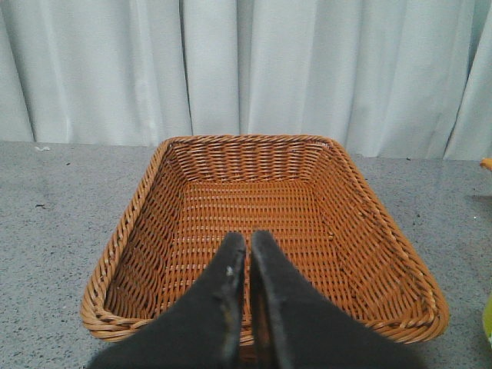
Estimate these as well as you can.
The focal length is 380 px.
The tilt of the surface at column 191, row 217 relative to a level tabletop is 1°.
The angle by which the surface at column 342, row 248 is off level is 58°.
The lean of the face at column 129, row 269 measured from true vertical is 27°.
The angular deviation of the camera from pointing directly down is 62°.
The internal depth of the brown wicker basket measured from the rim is 0.05m.
